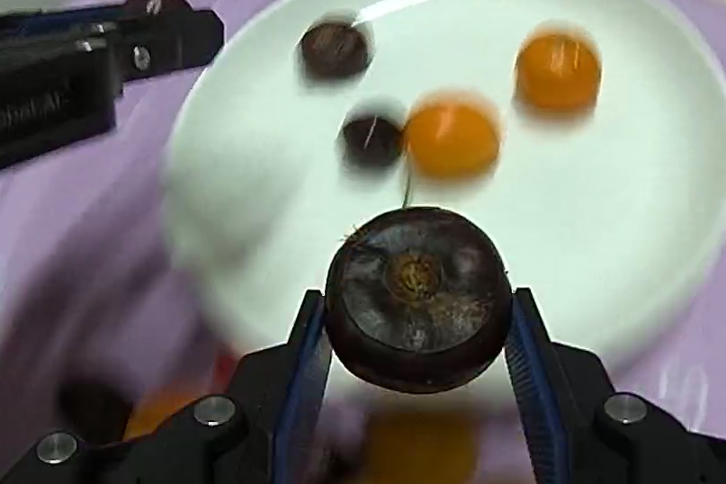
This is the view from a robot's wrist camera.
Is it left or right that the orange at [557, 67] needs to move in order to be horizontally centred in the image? Left.
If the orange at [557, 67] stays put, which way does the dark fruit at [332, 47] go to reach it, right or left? Right.
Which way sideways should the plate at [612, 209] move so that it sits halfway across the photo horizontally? Left.
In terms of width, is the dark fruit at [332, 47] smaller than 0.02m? No.
